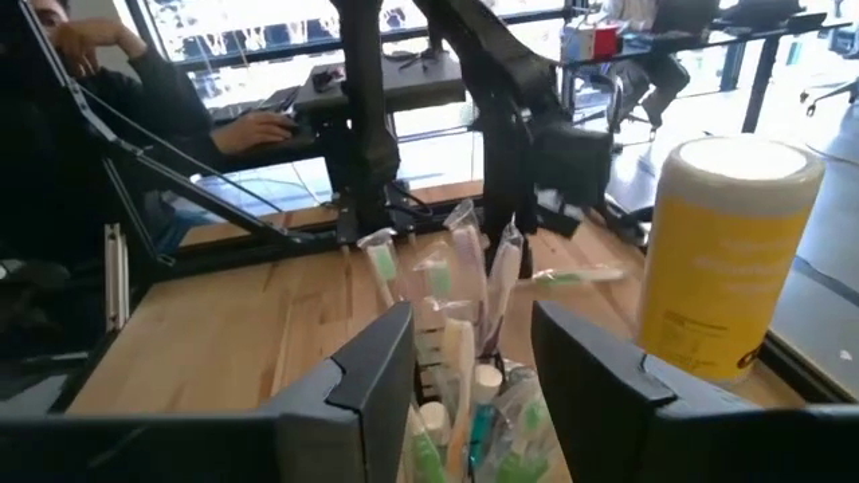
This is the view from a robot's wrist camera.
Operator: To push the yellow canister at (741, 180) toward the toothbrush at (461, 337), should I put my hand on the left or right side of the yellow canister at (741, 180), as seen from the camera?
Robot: right
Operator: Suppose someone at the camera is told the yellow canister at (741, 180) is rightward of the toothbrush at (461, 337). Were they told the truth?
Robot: yes
